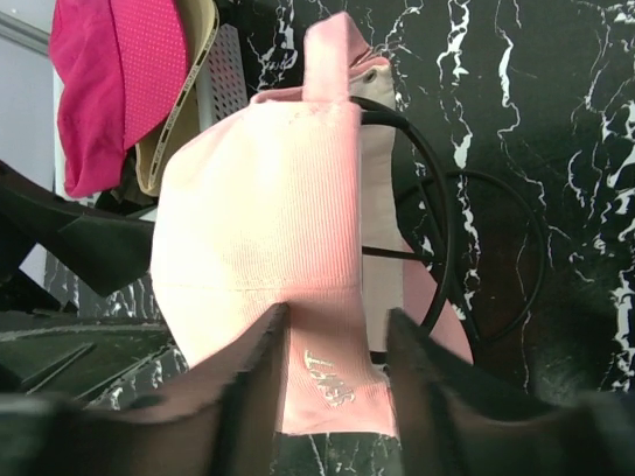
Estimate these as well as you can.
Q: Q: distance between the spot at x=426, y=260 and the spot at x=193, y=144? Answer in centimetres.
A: about 20.4 cm
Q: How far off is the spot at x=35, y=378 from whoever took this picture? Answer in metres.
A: about 0.201 m
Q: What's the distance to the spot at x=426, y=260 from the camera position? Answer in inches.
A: about 13.2 in
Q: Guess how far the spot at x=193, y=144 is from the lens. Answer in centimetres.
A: about 18.7 cm
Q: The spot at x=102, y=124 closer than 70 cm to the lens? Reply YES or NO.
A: YES
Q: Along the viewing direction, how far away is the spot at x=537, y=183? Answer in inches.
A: about 12.9 in
